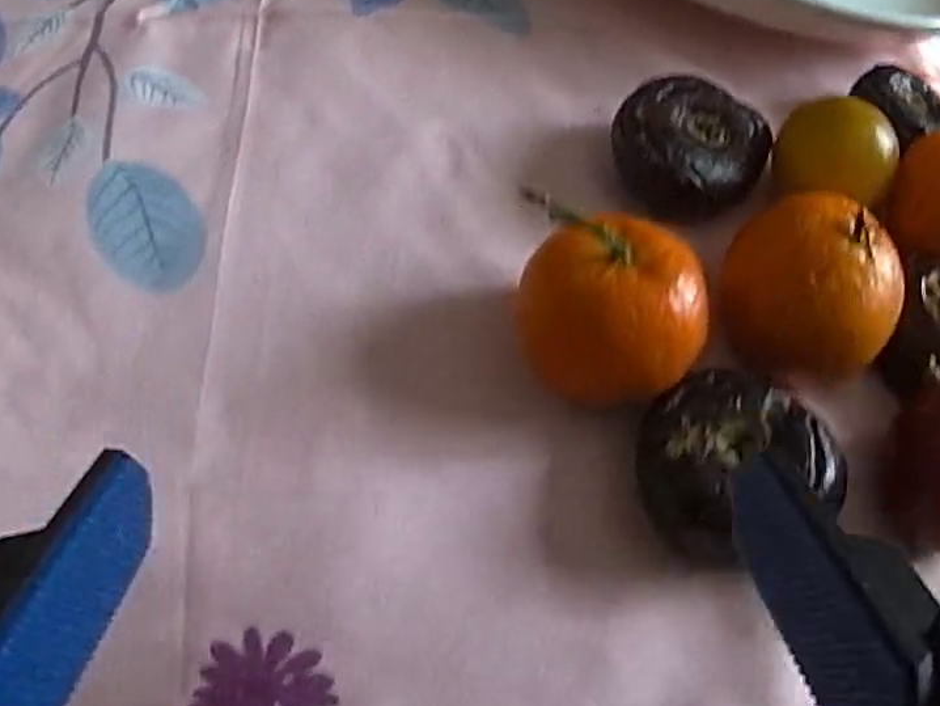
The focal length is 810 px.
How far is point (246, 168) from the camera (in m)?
0.199
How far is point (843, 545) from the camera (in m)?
0.083
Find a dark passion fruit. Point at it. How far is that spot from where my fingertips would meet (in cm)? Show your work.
Where the fingertips would meet: pixel (437, 445), depth ~ 13.1 cm
Dark passion fruit: pixel (689, 146), depth ~ 19.3 cm
Forward = object depth - fingertip depth = 19.3 - 13.1 = 6.2 cm
Right of the fingertips ~ 6.2 cm
Down from the fingertips ~ -5.7 cm
Distance = sqrt(forward**2 + right**2 + down**2) = sqrt(6.2**2 + 6.2**2 + (-5.7)**2) = 10.5 cm
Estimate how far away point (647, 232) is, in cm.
16.4
